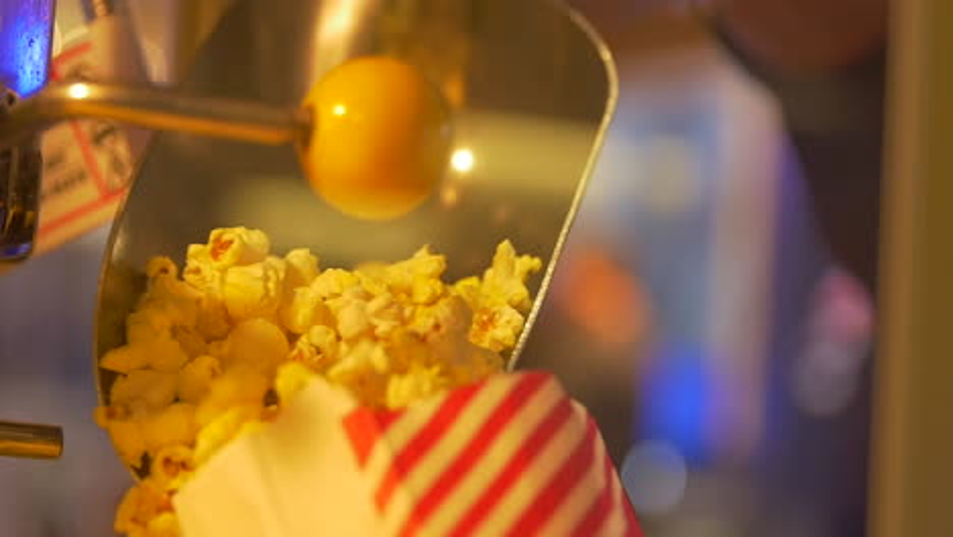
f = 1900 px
The z-distance from the camera to the buttered popcorn piece seen at (237, 247) is 56 cm.
